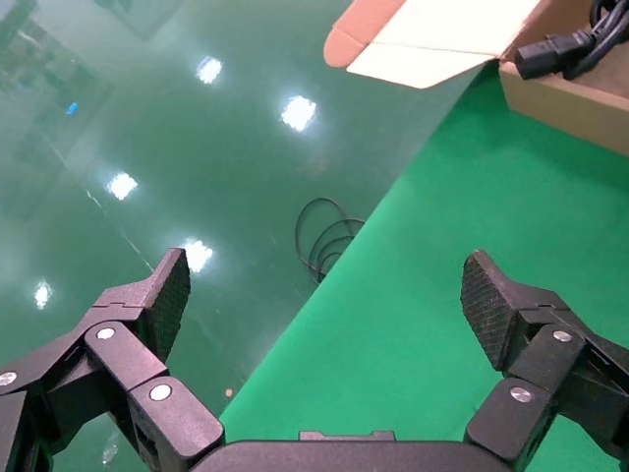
Q: The spot at pixel (x=469, y=153) vs the spot at pixel (x=416, y=404): is the first one nearer the camera? (Y/N)
A: N
Q: Please tell me the depth of the spot at pixel (x=462, y=225) as seen from the camera. I need it in inches.
A: 12
Q: How much more remote from the camera is the spot at pixel (x=377, y=246) than the spot at pixel (x=606, y=110) in inches?
A: 3
